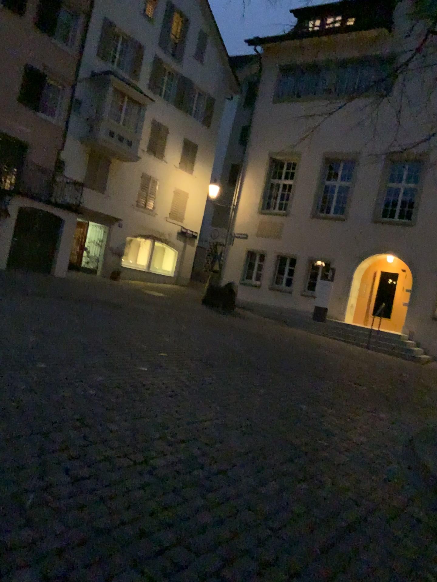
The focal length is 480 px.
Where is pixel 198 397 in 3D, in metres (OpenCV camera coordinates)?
(-0.20, 1.16, 4.95)

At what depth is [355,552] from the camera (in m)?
2.49

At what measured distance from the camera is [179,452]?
338 cm

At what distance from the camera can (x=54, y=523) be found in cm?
220

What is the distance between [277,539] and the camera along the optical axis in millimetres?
2471

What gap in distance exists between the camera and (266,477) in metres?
3.24

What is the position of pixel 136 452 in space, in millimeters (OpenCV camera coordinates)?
(-541, 1119, 3219)

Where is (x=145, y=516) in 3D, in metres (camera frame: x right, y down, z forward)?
(-0.36, 1.16, 2.42)

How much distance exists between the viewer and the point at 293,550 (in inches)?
94.1

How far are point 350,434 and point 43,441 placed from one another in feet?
9.89

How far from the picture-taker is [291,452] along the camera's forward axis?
3869 mm

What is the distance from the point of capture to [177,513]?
250 centimetres

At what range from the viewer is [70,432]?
3.33 m

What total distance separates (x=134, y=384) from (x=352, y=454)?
220 cm
